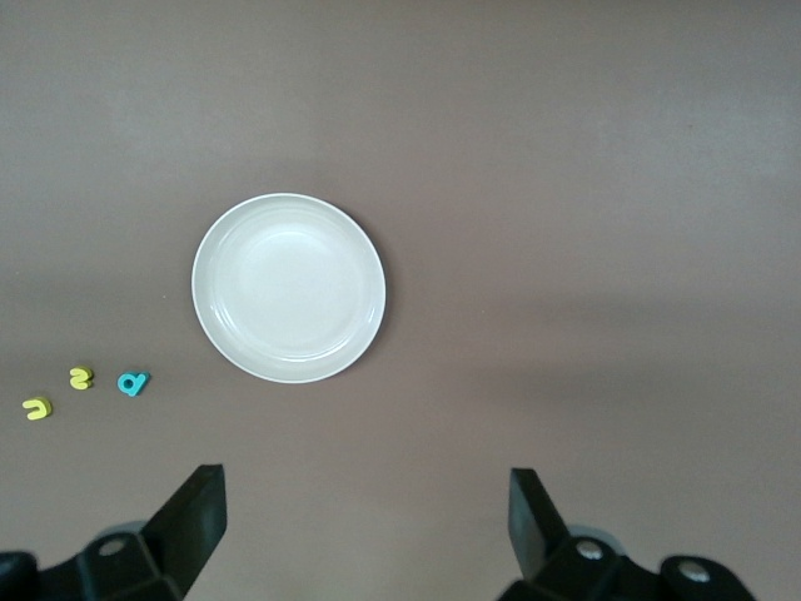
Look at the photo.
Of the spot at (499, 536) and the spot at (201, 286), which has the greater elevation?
It's the spot at (201, 286).
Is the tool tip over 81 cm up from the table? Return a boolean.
false
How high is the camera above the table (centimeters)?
It's 50.8 cm up.
